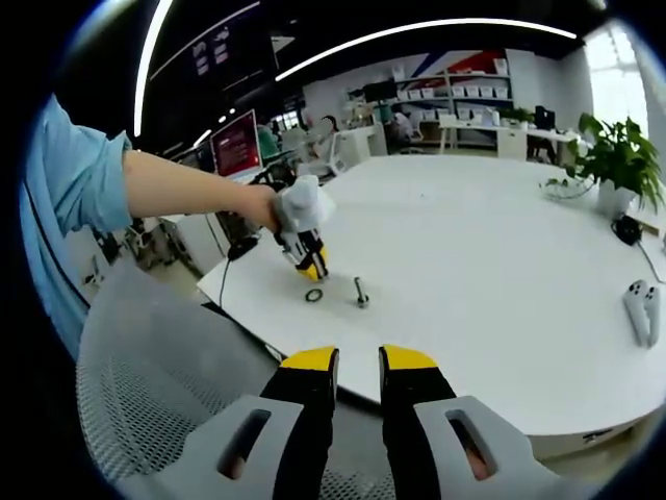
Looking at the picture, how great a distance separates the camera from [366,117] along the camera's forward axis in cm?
449.9

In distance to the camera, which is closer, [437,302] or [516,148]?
[437,302]

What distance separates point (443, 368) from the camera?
0.239 metres

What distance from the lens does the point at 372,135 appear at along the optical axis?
12.456ft

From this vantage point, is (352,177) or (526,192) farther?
(352,177)

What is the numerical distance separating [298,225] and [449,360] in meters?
0.285

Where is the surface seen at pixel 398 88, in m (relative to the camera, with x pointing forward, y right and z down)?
(4.332, 1.257, -4.091)

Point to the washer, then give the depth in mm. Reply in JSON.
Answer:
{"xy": [313, 295], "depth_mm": 416}

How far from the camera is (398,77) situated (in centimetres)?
415.8

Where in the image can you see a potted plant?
(614, 156)

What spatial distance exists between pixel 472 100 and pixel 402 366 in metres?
5.558

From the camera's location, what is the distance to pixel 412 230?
522 millimetres

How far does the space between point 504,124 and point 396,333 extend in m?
3.588

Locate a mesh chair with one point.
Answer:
[156,396]

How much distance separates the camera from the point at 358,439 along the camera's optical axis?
19.0cm

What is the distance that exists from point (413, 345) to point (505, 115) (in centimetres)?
364.7

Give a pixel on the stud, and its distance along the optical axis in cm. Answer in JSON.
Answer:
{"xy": [361, 295], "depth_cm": 35.7}

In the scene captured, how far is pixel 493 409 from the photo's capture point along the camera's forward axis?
0.166 meters

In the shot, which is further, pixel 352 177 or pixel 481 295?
pixel 352 177

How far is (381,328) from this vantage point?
12.63 inches

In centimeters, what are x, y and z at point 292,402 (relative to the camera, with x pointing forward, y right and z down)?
(6.0, -1.9, 5.1)
